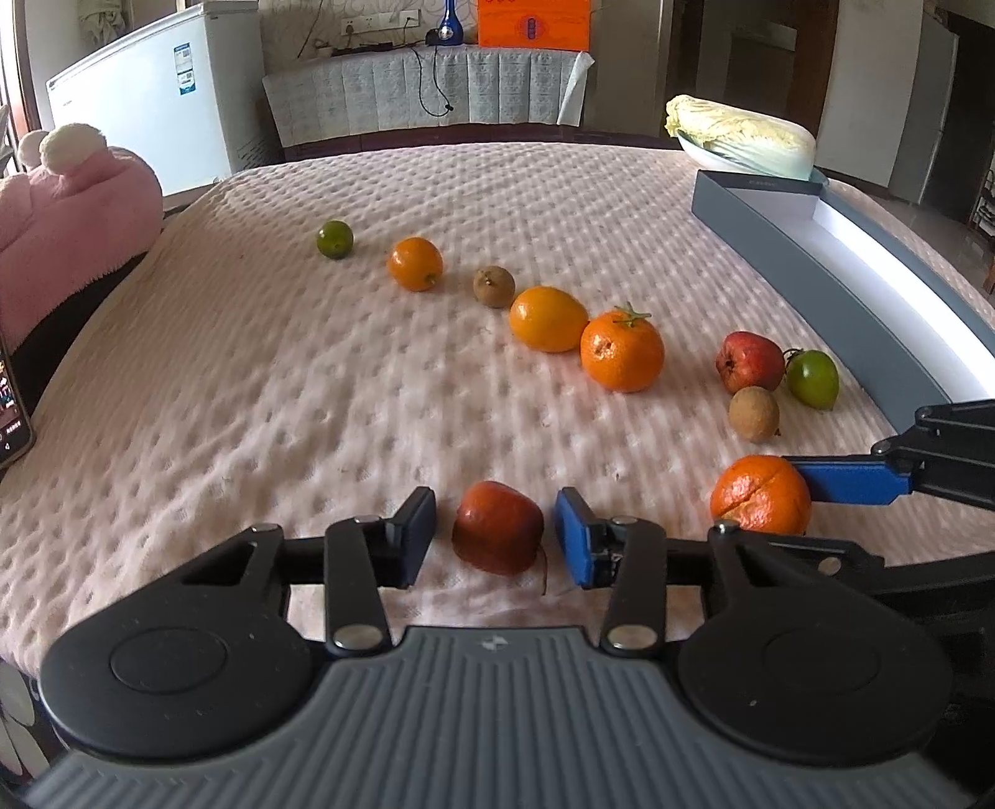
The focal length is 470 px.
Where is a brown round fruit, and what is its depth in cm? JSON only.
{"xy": [499, 526], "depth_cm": 13.7}
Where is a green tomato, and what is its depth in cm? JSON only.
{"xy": [813, 378], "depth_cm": 19.6}
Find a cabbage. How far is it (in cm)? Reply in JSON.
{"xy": [765, 144], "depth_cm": 41.4}
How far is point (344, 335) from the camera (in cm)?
24.5
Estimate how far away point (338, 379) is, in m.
0.218
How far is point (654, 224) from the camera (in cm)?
34.7
